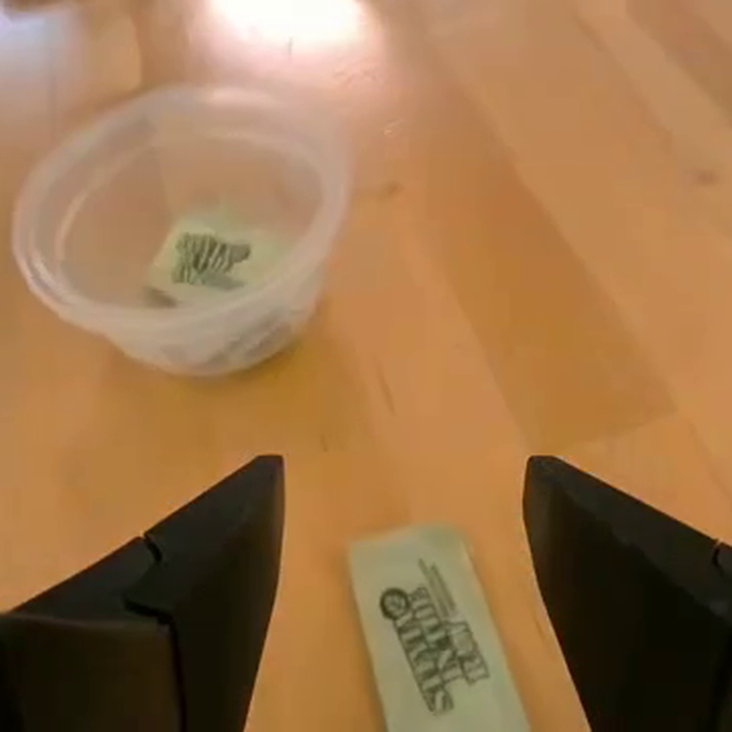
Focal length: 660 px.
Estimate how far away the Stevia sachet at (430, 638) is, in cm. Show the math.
Actual size ≈ 3.5 cm
Endpoints: (369, 654), (493, 623)
Size in the image = √((493 − 369)² + (654 − 623)²) = 128 px
Distance = focal length × actual size ÷ size in the image = 660 × 3.5 ÷ 128 = 18.0 cm
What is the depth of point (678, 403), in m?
0.21
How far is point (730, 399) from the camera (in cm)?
20.9
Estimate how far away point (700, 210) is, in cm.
25.1
